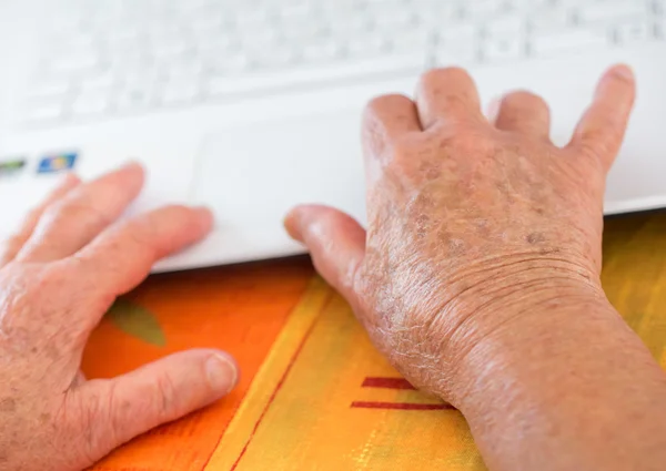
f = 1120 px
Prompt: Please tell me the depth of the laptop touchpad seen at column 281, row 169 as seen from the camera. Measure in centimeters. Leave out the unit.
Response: 46.6

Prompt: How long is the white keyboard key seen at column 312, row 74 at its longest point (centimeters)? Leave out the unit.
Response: 9.8

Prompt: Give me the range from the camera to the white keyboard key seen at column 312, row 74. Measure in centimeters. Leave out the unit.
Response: 50.0

